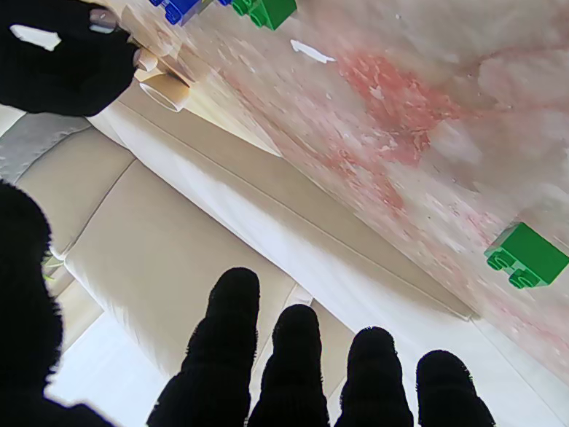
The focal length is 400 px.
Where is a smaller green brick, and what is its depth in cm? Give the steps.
Pixel: (522, 255)
Opposite edges: (509, 279), (543, 237)
Size in the image = √((543 - 509)² + (279 - 237)²) = 54 px
Physical size ≈ 3.2 cm
Distance = focal length × physical size / size in the image = 400 × 3.2 / 54 = 23.7 cm
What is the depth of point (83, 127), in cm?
74.3
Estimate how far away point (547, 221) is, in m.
0.205
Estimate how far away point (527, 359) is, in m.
0.454
